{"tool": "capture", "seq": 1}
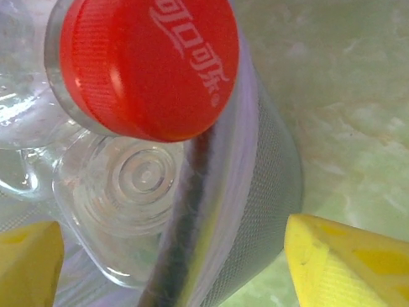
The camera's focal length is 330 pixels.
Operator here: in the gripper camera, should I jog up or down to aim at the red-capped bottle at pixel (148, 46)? up
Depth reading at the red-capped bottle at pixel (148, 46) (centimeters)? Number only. 4.9
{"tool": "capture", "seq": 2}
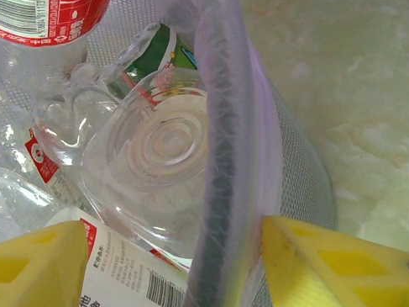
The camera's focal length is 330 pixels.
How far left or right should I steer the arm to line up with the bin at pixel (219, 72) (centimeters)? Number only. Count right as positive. +1.3
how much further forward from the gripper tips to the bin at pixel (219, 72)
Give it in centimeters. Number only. 1.9
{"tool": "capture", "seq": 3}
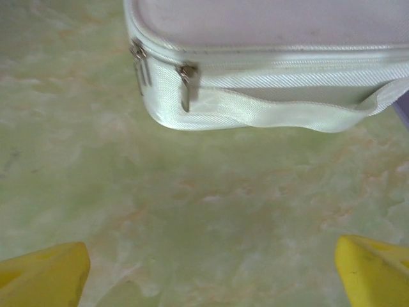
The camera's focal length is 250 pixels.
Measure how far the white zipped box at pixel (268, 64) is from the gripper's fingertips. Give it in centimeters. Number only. 11.5
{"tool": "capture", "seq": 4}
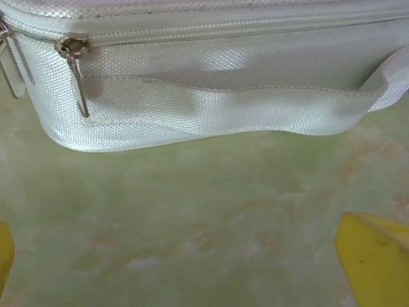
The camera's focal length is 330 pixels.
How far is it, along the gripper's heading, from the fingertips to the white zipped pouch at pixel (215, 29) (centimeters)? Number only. 6.2
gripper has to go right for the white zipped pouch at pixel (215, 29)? yes
